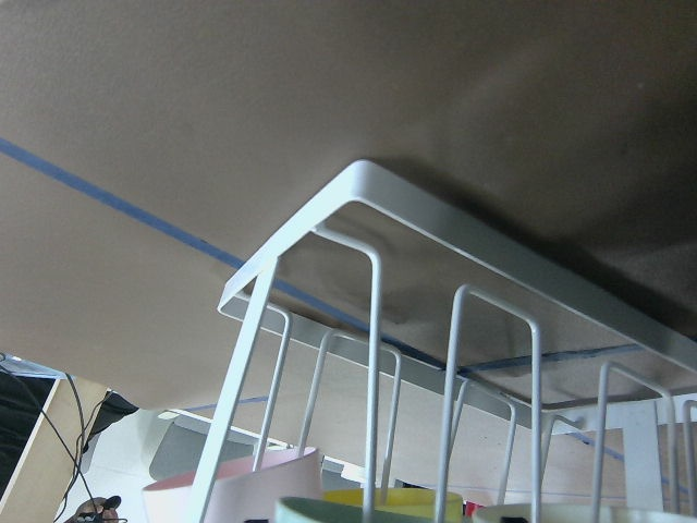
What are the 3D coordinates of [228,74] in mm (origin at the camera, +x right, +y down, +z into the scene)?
(-31, -49, 132)

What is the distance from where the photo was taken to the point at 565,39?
4.17 inches

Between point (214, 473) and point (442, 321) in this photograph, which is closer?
point (214, 473)

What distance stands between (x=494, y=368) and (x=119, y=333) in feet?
0.84

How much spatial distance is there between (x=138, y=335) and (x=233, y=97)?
26.1 centimetres

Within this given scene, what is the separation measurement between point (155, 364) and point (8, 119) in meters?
0.29

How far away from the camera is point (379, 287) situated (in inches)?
6.72

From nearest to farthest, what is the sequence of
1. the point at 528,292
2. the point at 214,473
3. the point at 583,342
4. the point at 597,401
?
the point at 214,473 → the point at 528,292 → the point at 583,342 → the point at 597,401

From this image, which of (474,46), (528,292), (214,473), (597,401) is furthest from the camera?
(597,401)

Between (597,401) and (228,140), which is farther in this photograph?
(597,401)

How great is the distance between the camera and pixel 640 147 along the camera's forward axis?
127mm

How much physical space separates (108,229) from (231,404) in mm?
105

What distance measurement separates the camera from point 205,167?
16.9cm

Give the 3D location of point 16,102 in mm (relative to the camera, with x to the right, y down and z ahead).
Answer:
(-104, -51, 158)

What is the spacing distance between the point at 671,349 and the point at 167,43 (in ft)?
0.67

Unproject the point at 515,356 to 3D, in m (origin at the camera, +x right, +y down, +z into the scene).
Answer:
(0.086, 0.048, 0.261)

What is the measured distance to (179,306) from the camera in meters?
0.29

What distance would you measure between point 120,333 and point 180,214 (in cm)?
19.9

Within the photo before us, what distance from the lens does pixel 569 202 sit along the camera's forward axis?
0.15 metres

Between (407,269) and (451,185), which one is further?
(407,269)

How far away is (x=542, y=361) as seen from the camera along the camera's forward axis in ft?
0.85

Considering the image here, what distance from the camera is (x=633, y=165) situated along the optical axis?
0.435 ft

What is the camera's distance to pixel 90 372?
49.0cm
